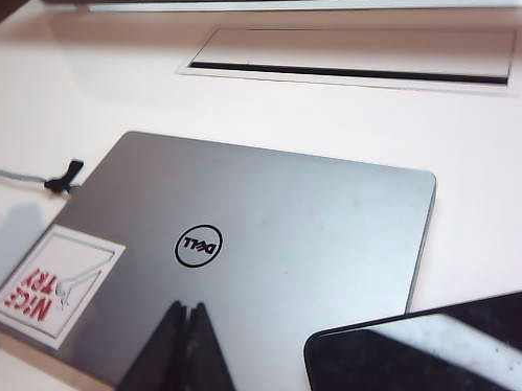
The gap from the gripper tips to the phone at (x=438, y=351) is around twenty-four centimetres.
In this image, the depth of the laptop at (x=292, y=234) is roughly thirty-seven centimetres.
The lateral correction needed for the laptop at (x=292, y=234) is to the right.
